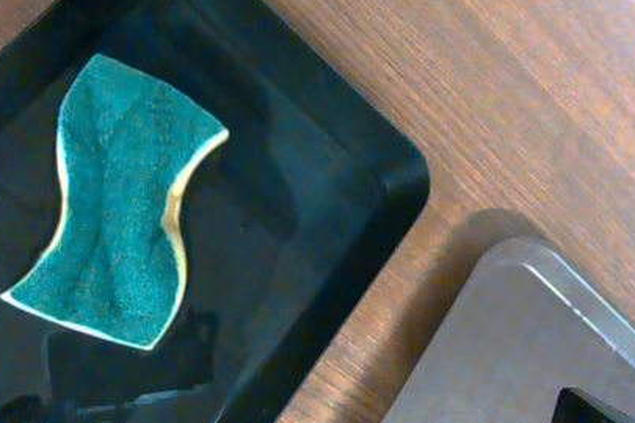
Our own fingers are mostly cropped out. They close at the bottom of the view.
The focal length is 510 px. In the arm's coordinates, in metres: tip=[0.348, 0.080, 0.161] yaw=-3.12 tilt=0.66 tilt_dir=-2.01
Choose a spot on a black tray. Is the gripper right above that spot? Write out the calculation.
Black tray: pixel (319, 162)
Where the gripper would land: (190, 346)
Offset right in the picture ≈ 0.068 m
Offset up in the picture ≈ 0.102 m
Picture right, in the arm's axes = (cos(yaw), sin(yaw)) = (cos(-3.12), sin(-3.12)) = (-1.000, -0.022)
Picture up, in the arm's axes = (-sin(yaw), cos(yaw)) = (0.022, -1.000)
Move = offset right × picture right + offset up × picture up = 0.068 × (-1.000, -0.022) + 0.102 × (0.022, -1.000) = (-0.066, -0.103) m
Target = tip + move = (0.348, 0.080) + (-0.066, -0.103) = (0.282, -0.023) m
Length of the move = √((-0.066)² + (-0.103)²) = 0.122 m
Lined up (within 0.02 m)? 0.122 ≥ 0.02, so no
